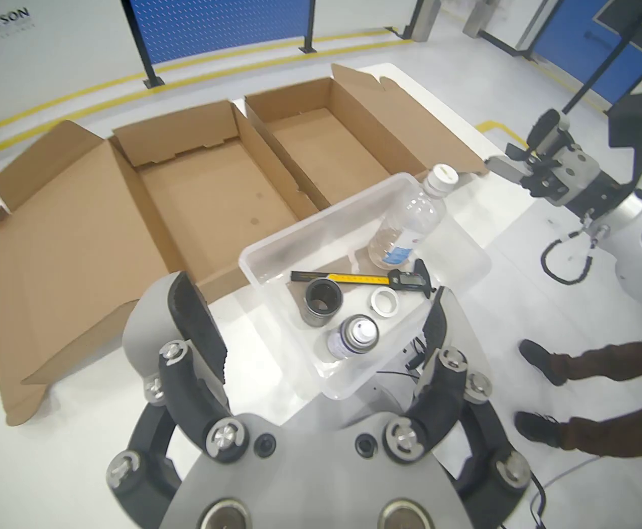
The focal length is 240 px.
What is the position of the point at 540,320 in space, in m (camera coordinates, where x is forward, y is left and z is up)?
(1.263, -1.189, -0.297)

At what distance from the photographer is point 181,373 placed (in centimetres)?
7.5

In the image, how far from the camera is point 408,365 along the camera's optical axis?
1025 millimetres

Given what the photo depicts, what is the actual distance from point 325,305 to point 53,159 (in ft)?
1.563

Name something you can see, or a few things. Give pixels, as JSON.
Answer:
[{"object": "clear bin", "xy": [301, 236]}]

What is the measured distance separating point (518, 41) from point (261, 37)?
10.681 feet

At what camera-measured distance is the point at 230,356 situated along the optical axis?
316mm

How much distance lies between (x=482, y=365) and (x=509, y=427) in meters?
1.356

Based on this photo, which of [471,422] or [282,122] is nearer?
[471,422]

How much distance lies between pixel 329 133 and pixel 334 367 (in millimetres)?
486

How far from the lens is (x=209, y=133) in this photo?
1.466 feet

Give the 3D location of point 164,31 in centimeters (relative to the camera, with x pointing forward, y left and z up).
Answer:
(157.5, 109.3, 164.1)

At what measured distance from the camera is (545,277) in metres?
1.407

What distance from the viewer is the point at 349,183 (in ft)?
1.601

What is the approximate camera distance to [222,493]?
48mm

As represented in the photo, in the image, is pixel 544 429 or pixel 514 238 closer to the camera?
pixel 544 429

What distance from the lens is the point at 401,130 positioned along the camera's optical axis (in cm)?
51.2

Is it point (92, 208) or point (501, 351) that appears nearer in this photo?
point (92, 208)
